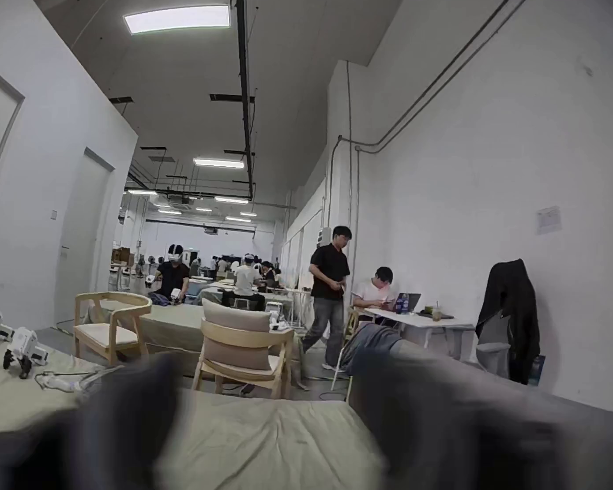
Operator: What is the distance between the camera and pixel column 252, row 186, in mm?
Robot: ~8150 millimeters
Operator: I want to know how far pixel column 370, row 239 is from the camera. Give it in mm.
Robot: ~3867 millimeters
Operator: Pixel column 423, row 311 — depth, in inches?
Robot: ~87.8 inches
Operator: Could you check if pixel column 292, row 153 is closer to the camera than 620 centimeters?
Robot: no
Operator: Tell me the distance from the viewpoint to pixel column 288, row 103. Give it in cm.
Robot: ~577.6 centimeters
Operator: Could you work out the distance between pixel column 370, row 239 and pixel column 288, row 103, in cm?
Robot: ~423.4 centimeters
